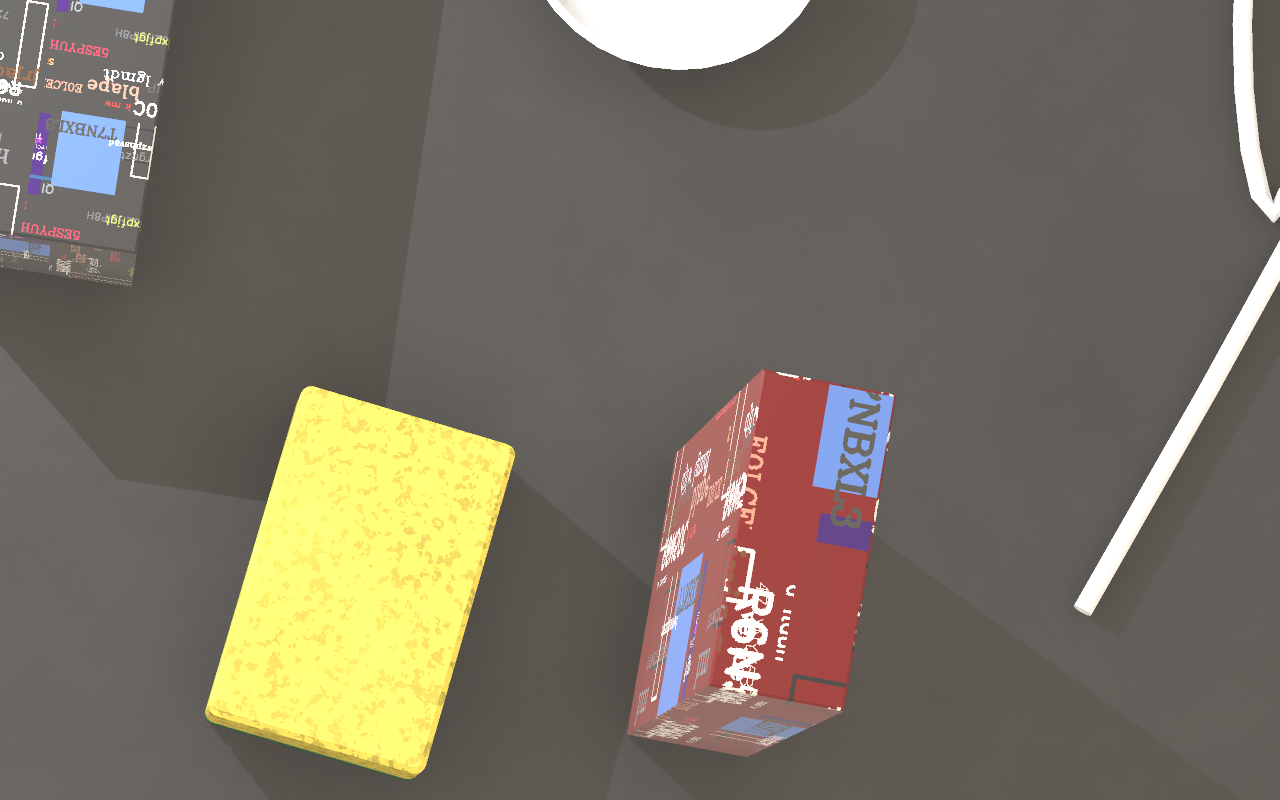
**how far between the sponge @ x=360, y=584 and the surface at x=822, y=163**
about 0.7 feet

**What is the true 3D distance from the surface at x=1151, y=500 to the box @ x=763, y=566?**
about 0.8 feet

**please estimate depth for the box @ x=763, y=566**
about 4.7 feet

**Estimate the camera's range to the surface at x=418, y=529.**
about 5.2 feet

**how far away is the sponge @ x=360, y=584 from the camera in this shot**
about 5.2 feet

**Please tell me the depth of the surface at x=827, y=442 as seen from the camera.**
about 4.7 feet

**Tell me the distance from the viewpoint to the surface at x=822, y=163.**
about 5.4 feet

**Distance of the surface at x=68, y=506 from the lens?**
about 5.3 feet

